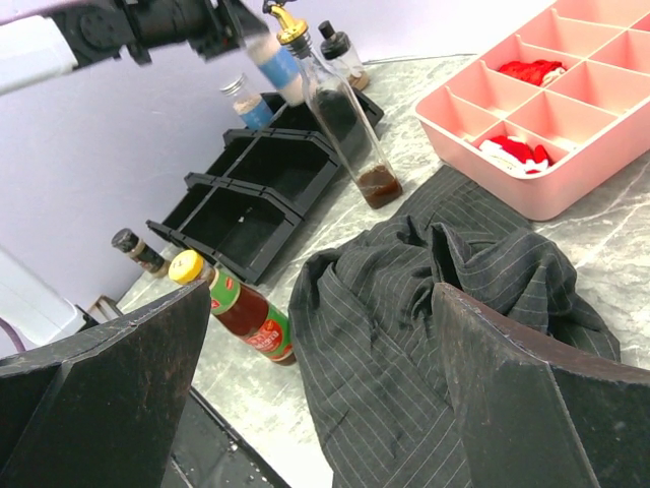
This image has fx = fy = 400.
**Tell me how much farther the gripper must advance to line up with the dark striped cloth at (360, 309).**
The remaining forward travel before the fingers are even with the dark striped cloth at (360, 309) is 13.9 centimeters.

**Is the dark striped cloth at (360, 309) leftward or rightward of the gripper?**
With the gripper as reference, the dark striped cloth at (360, 309) sits to the right.

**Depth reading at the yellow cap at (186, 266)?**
Relative to the camera, the yellow cap at (186, 266) sits at a depth of 37.3 centimeters.

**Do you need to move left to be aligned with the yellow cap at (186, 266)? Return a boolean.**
true

